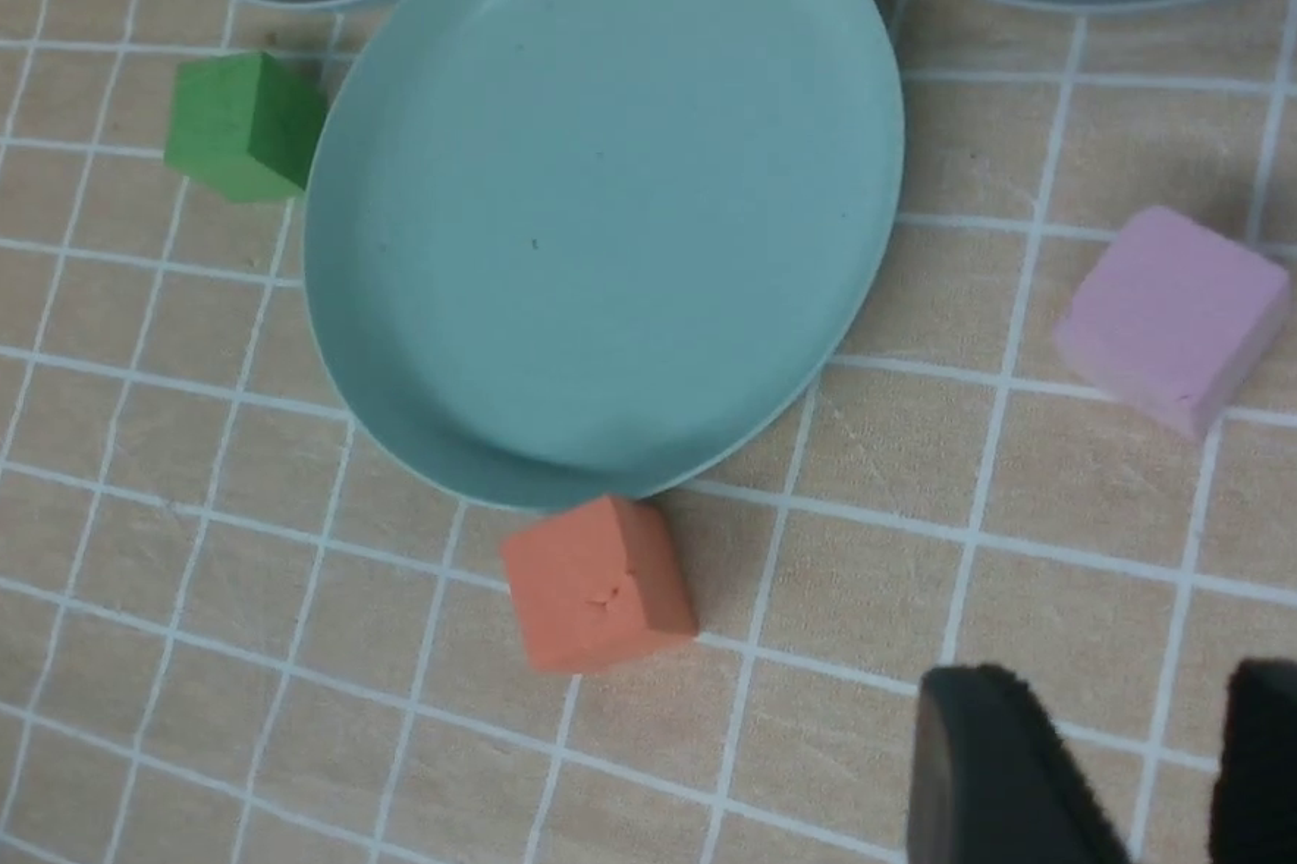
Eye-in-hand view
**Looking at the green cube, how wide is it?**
1.9 inches

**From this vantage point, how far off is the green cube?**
16.9 inches

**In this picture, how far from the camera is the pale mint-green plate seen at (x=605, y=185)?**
15.7 inches

